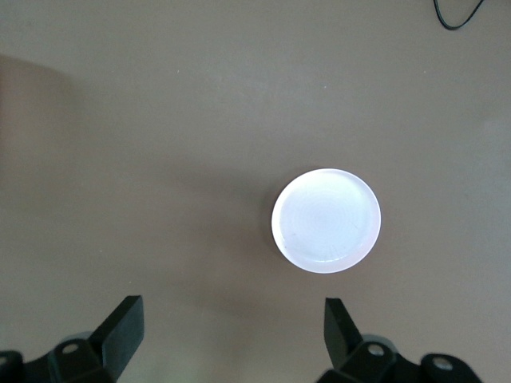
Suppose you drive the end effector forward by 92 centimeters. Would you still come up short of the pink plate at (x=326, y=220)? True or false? false
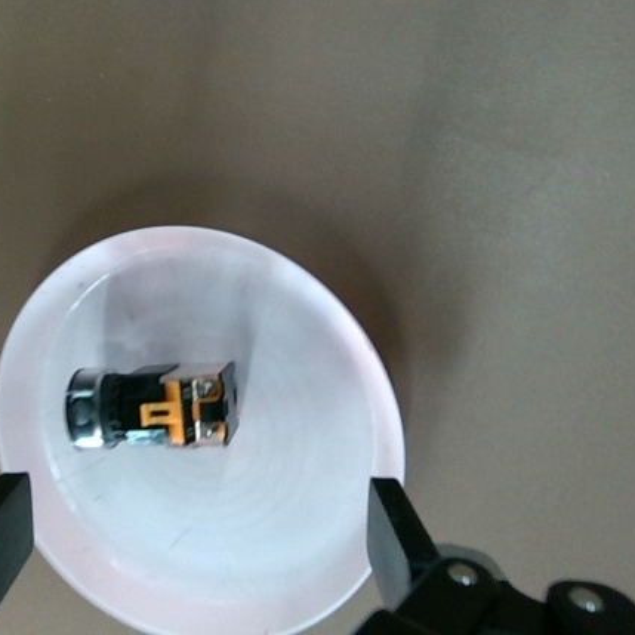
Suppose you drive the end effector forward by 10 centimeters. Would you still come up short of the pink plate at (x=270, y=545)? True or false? false
